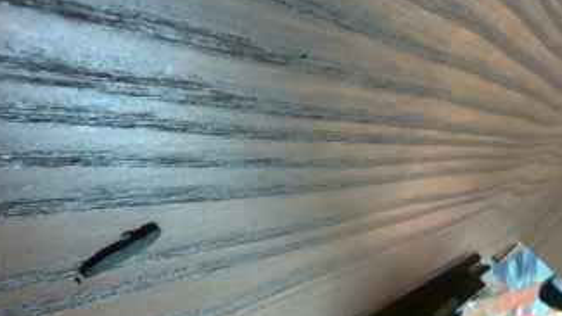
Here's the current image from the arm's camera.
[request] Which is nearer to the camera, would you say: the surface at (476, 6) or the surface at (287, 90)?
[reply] The surface at (287, 90)
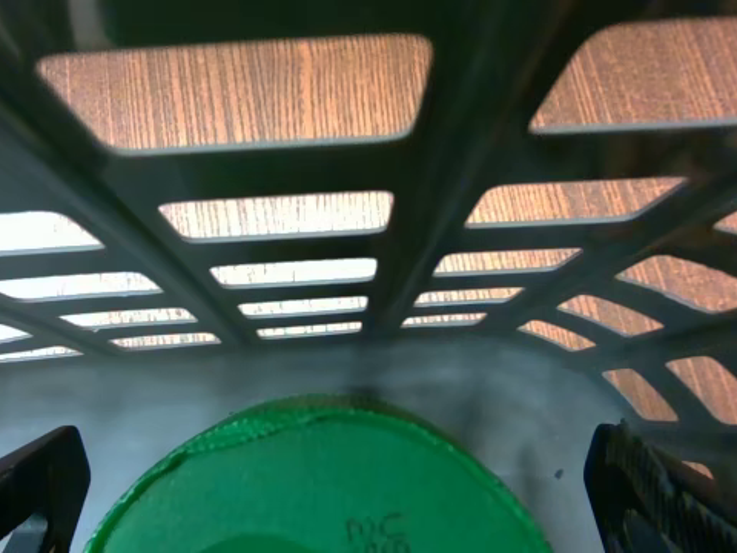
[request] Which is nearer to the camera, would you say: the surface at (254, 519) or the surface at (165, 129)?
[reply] The surface at (254, 519)
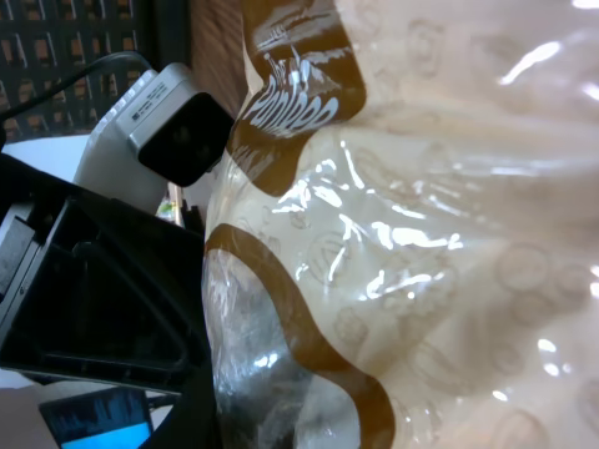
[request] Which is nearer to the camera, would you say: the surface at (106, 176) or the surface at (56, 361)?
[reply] The surface at (56, 361)
